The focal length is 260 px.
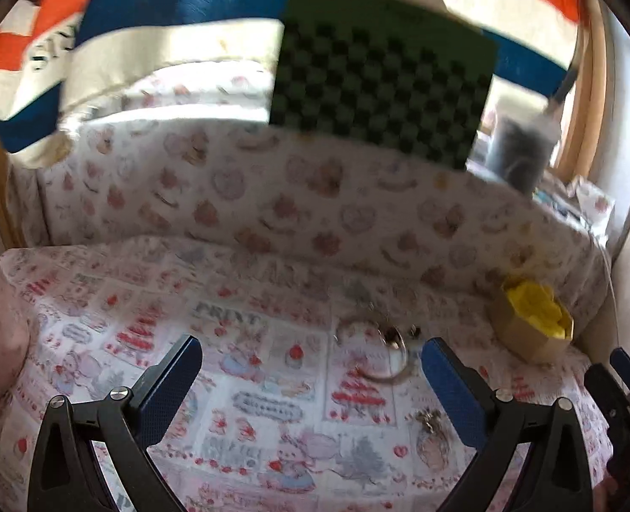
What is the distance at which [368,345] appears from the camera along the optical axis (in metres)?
0.206

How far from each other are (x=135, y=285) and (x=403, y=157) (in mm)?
279

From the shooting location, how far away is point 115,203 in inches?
9.92

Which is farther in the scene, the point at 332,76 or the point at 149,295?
the point at 149,295

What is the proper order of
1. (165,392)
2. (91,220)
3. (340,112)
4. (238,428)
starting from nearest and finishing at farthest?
1. (165,392)
2. (238,428)
3. (340,112)
4. (91,220)

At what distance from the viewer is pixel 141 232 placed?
0.277 m

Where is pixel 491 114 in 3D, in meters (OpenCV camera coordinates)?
(0.243, -0.196, 0.260)

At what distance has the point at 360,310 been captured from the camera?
0.241 m

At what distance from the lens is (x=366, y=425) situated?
0.478 feet

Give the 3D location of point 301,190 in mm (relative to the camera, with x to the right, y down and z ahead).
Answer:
(-13, -62, 242)

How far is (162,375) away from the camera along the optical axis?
0.233 feet

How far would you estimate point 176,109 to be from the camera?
23.8 cm

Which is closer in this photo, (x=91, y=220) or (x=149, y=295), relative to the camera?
(x=149, y=295)

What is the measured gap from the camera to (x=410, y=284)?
28.7cm

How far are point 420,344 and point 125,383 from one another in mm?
244

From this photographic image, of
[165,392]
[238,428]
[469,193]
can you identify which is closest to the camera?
[165,392]

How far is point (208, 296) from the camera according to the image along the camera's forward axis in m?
0.212

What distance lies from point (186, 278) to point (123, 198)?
14.7 cm

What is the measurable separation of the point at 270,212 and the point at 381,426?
8.42 inches

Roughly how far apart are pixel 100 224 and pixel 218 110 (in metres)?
0.224

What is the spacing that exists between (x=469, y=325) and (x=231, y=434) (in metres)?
0.256

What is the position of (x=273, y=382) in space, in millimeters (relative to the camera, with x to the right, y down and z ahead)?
(-28, 86, 161)

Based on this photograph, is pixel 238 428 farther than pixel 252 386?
No
